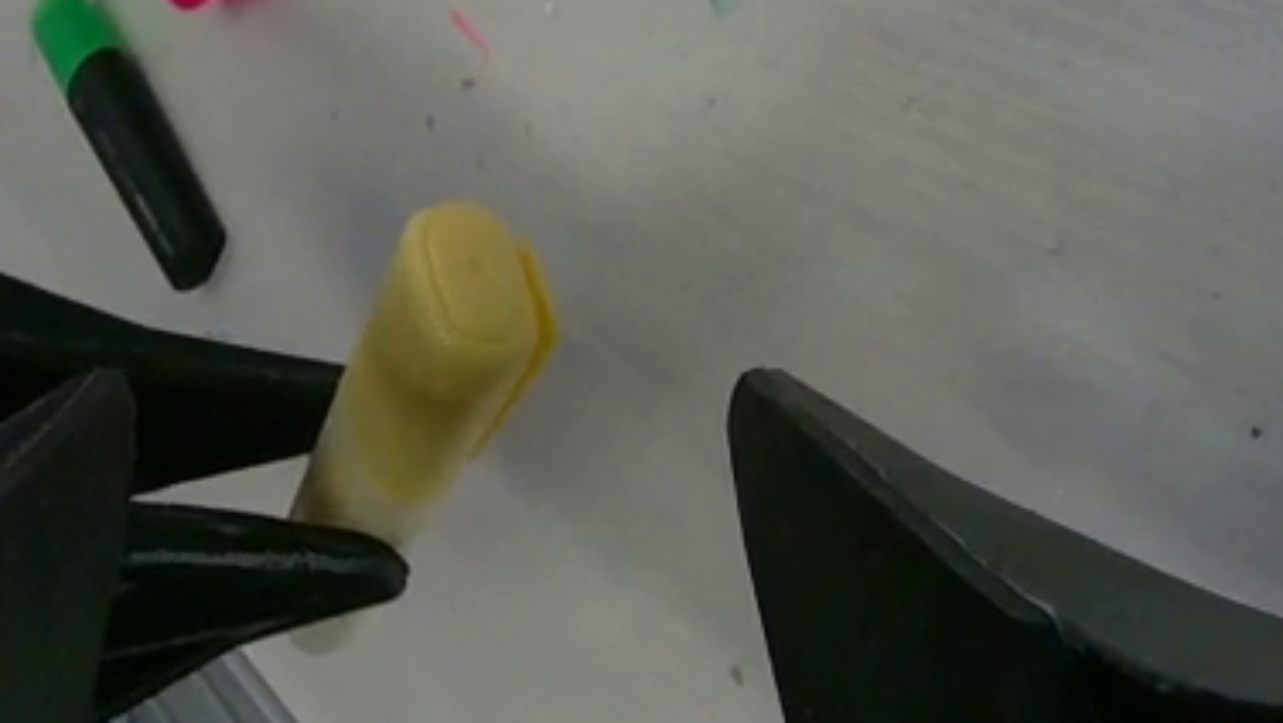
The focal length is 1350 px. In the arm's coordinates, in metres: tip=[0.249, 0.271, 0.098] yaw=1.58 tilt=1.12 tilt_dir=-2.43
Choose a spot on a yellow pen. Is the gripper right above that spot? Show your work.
Yellow pen: at (421, 373)
Going straight down, the gripper lands at: (480, 327)
Offset right in the image ≈ -0.008 m
Offset up in the image ≈ -0.007 m
Image right, in the arm's axes = (cos(yaw), sin(yaw)) = (cos(1.58), sin(1.58)) = (-0.009, 1.000)
Image up, in the arm's axes = (-sin(yaw), cos(yaw)) = (-1.000, -0.009)
Move = offset right × image right + offset up × image up = -0.008 × (-0.009, 1.000) + (-0.007) × (-1.000, -0.009) = (0.007, -0.008) m
Target = tip + move = (0.249, 0.271) + (0.007, -0.008) = (0.256, 0.263) m
Distance to move = √(0.007² + (-0.008)²) = 0.011 m
Lined up (within 0.02 m)? 0.011 < 0.02, so yes
